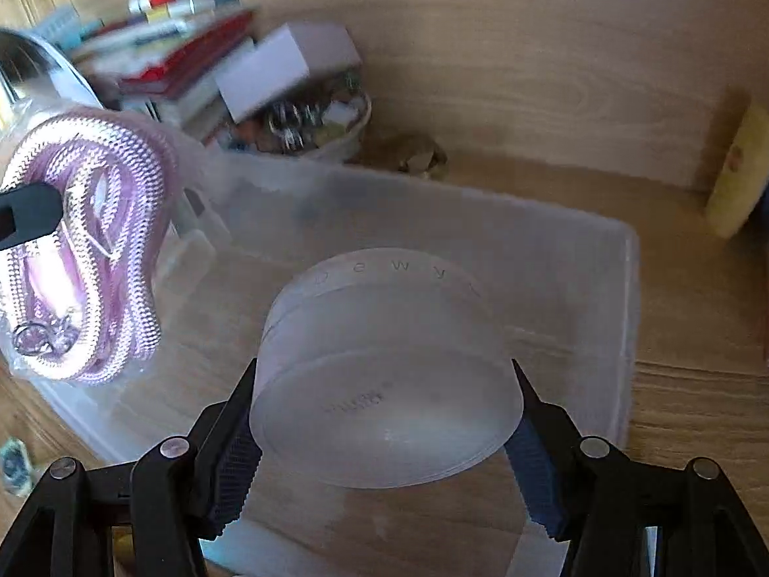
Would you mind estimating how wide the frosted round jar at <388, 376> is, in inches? 2.1in
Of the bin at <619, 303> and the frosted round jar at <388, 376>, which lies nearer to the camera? the frosted round jar
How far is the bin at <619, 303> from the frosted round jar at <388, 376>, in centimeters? 9.9cm
